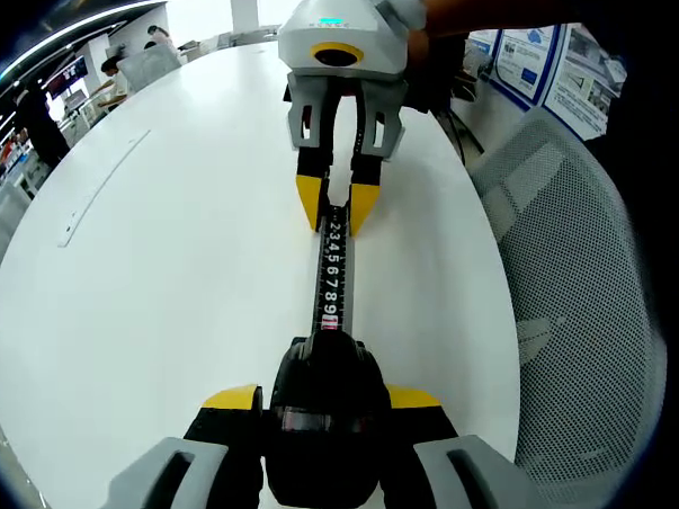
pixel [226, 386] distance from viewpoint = 137 mm.
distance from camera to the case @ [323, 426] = 63 mm.
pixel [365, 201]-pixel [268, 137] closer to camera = Pixel [365, 201].
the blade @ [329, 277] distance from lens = 184 mm.
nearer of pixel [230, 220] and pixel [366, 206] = Pixel [366, 206].
